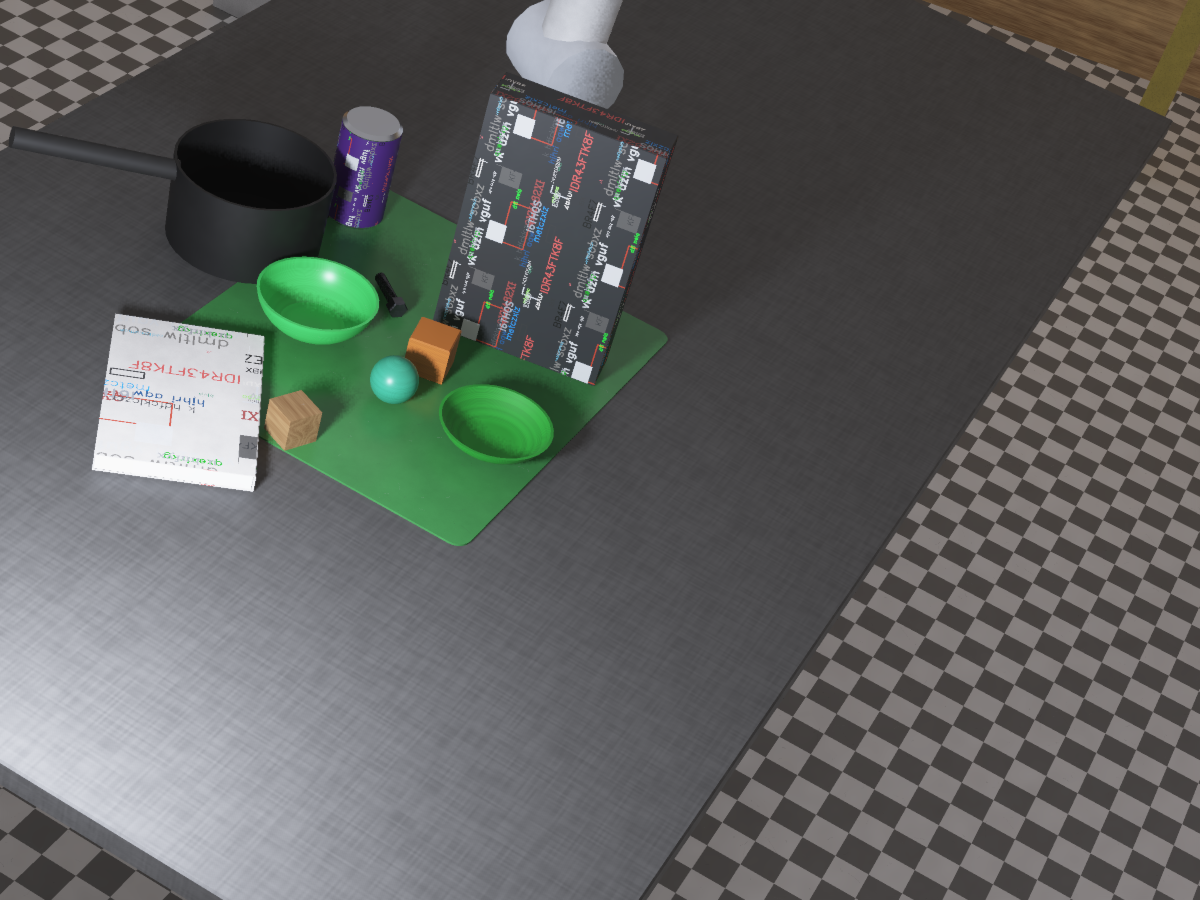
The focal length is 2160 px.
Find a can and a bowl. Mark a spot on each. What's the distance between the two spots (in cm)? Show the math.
Can: pixel (364, 166), depth: about 232.6 cm
Bowl: pixel (316, 299), depth: about 225.3 cm
Difference in the image plane: about 15.4 cm
Depth difference = 232.6 - 225.3 = 7.3 cm
Straight-line distance = sqrt(difference in the image plane^2 + depth difference^2) = sqrt(15.4^2 + 7.3^2) = 17.0 cm
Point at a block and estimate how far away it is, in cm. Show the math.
Position in the image: (292, 420)
Opposite edges: (264, 428), (320, 412)
Size in pixels = sqrt((320 - 264)^2 + (428 - 412)^2) = 58 px
Physical size: about 5.8 cm
Depth = focal length * physical size / size in pixels = 2160 * 5.8 / 58 = 216.0 cm
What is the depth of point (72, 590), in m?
1.860
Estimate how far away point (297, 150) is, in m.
2.331
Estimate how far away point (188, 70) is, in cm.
255.0
